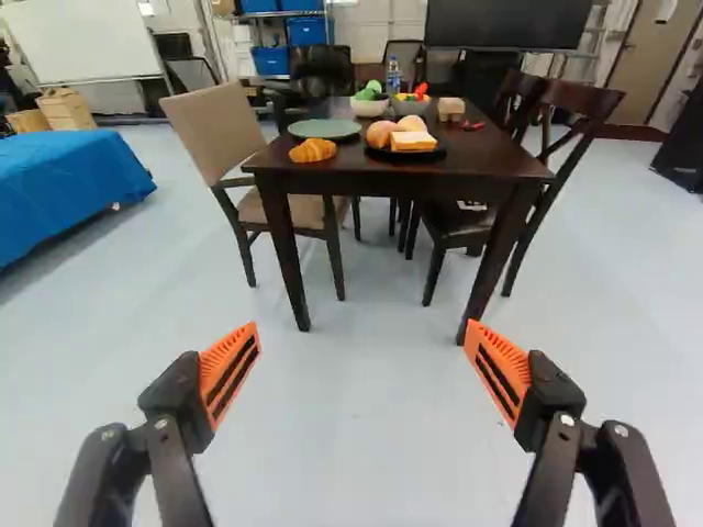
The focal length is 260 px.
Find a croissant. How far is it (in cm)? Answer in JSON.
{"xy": [312, 149], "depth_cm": 68.2}
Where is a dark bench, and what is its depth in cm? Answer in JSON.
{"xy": [374, 175], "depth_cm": 66.8}
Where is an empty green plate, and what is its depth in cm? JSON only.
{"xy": [326, 130], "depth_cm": 90.5}
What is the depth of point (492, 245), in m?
0.774
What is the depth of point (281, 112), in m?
2.869
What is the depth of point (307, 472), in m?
0.785
